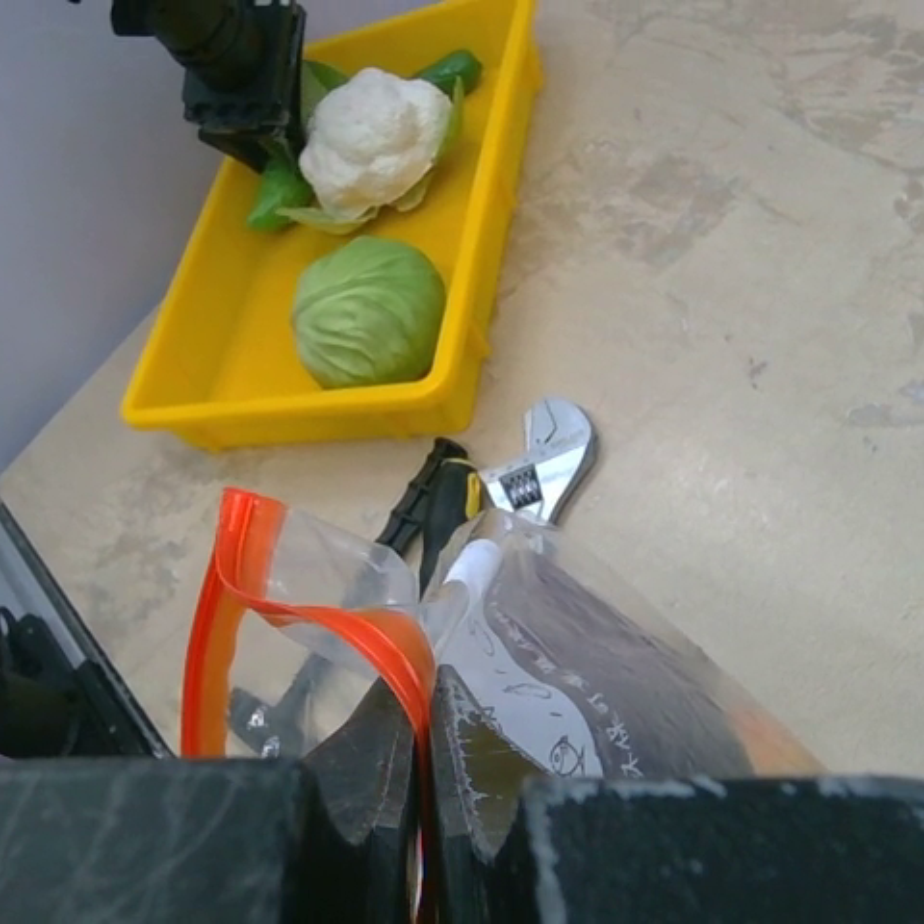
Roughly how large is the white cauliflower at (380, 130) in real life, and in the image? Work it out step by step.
Actual size ~ 11.1 cm
Edge pixels: (316, 194), (428, 83)
Apparent size = sqrt((428 - 316)**2 + (194 - 83)**2) = 158 px
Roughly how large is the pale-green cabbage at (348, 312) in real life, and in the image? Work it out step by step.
Actual size ~ 8.9 cm
Edge pixels: (293, 312), (441, 312)
Apparent size = 441 - 293 = 148 px
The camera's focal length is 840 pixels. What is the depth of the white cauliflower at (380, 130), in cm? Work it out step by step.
Distance from the camera = focal length * actual size / apparent size = 840 * 11.1 / 158 = 59.0 cm
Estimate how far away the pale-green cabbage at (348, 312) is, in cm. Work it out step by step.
Distance from the camera = focal length * actual size / apparent size = 840 * 8.9 / 148 = 50.5 cm
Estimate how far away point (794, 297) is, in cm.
45.6
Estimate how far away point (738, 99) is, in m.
0.55
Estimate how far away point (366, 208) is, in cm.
60.7
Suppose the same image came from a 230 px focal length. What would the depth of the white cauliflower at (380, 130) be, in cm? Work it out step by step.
Distance from the camera = focal length * actual size / apparent size = 230 * 11.1 / 158 = 16.2 cm
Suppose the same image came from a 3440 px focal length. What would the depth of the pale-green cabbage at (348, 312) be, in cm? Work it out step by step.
Distance from the camera = focal length * actual size / apparent size = 3440 * 8.9 / 148 = 206.9 cm
